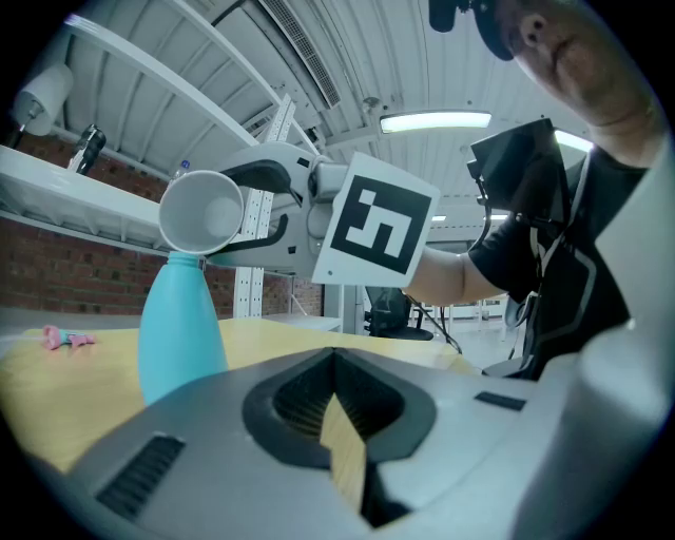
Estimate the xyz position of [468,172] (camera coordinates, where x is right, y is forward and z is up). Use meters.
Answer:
(2.269, 2.027, 1.677)

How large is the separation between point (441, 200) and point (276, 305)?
11.892ft

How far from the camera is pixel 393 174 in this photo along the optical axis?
9.2 centimetres

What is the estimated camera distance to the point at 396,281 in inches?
3.97

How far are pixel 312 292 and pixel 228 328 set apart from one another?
183.7cm

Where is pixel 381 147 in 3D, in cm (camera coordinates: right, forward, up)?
(62.3, 188.6, 173.2)

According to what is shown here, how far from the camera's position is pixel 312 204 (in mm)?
118

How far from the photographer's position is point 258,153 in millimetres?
120

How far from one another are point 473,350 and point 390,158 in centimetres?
314.6

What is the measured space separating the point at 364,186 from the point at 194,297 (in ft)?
0.492

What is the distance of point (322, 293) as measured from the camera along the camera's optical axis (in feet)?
7.890

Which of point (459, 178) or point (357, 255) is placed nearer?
point (357, 255)

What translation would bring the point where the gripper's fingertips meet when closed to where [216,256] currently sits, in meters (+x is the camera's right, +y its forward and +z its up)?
(-0.124, 0.022, 0.066)

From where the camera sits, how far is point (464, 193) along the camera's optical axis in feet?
8.534

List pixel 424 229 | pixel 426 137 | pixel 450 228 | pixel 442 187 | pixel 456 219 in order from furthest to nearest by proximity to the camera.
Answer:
1. pixel 450 228
2. pixel 456 219
3. pixel 442 187
4. pixel 426 137
5. pixel 424 229

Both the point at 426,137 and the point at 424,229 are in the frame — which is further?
the point at 426,137

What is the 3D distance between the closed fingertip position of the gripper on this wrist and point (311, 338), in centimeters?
28.0

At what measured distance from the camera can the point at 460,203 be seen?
2742 mm

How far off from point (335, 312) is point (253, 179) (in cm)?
222.8

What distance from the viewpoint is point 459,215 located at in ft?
11.485

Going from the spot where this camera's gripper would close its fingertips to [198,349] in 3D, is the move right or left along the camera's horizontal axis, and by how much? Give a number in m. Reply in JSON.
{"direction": "left", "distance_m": 0.113}

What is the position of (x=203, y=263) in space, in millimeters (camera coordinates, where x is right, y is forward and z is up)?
(-800, 786, 37)

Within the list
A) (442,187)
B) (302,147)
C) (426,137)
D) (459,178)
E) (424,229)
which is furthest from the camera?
(442,187)

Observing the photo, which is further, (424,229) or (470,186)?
(470,186)

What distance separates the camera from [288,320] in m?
1.200

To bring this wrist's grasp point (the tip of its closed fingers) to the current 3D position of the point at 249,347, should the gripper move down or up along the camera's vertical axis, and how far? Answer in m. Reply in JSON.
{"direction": "down", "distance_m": 0.093}

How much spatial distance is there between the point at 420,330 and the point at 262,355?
5.558 feet
